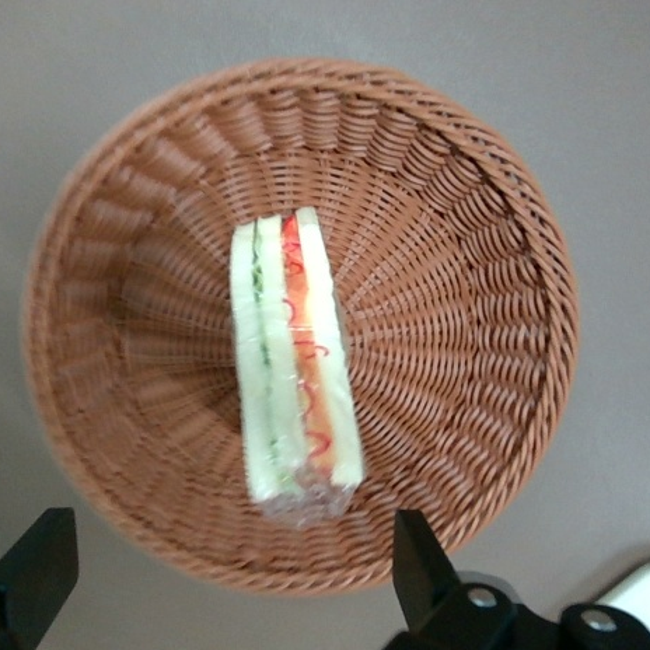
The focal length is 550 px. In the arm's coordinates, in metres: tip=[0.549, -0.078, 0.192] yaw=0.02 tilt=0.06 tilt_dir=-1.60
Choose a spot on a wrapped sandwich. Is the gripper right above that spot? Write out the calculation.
Wrapped sandwich: pixel (293, 367)
Spot straight below the gripper: (250, 431)
Offset right in the image ≈ 0.018 m
Offset up in the image ≈ 0.025 m
Image right, in the arm's axes = (cos(yaw), sin(yaw)) = (cos(0.02), sin(0.02)) = (1.000, 0.020)
Image up, in the arm's axes = (-sin(yaw), cos(yaw)) = (-0.020, 1.000)
Move = offset right × image right + offset up × image up = 0.018 × (1.000, 0.020) + 0.025 × (-0.020, 1.000) = (0.017, 0.025) m
Target = tip + move = (0.549, -0.078) + (0.017, 0.025) = (0.566, -0.053) m
Distance to move = √(0.017² + 0.025²) = 0.030 m
Lined up (within 0.02 m)? 0.030 ≥ 0.02, so no
